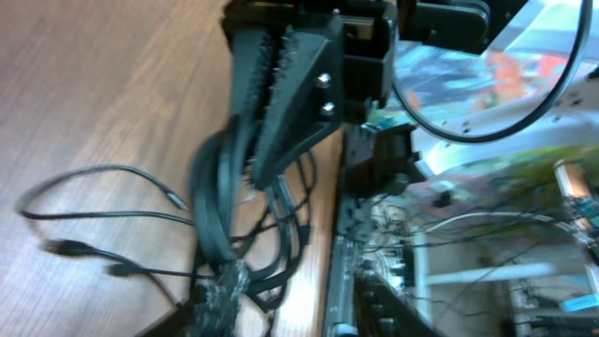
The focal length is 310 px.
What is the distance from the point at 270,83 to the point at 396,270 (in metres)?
1.742

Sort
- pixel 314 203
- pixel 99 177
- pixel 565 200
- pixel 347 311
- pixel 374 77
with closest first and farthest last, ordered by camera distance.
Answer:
pixel 374 77
pixel 99 177
pixel 347 311
pixel 314 203
pixel 565 200

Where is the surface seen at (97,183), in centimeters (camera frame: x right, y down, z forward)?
(-24.2, 1.8, 36.1)

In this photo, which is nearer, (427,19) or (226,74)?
(427,19)

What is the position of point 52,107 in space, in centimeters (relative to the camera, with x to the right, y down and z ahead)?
(-30.0, -7.5, 36.5)

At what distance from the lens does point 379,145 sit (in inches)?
17.61

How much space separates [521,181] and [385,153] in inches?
53.00

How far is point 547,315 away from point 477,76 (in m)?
1.696

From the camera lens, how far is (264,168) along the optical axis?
146 mm

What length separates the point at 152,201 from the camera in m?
0.384

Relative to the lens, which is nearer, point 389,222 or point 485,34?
point 485,34

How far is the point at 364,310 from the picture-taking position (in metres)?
0.076

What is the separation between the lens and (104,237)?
0.345 meters

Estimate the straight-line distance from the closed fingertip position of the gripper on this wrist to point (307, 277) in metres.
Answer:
0.384

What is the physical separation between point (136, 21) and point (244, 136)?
0.443 metres

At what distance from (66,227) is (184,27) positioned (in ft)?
1.156

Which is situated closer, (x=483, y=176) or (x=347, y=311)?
(x=347, y=311)

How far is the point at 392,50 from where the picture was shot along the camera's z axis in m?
0.163

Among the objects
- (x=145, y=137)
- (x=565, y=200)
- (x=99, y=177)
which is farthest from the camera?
(x=565, y=200)

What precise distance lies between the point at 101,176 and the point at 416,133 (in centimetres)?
40.4

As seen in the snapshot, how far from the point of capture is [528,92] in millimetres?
978

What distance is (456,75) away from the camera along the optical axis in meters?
0.992

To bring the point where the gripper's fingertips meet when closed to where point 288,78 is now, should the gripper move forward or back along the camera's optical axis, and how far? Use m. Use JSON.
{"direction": "forward", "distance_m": 0.049}

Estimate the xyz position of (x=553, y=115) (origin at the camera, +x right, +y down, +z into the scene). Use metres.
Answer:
(0.266, -0.056, 0.316)

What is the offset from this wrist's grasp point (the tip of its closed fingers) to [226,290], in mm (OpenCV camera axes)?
(-18, -3, -19)

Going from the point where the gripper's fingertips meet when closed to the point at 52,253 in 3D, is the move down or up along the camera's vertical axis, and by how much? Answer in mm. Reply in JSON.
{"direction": "down", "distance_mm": 55}

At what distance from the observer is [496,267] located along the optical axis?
145.0 cm
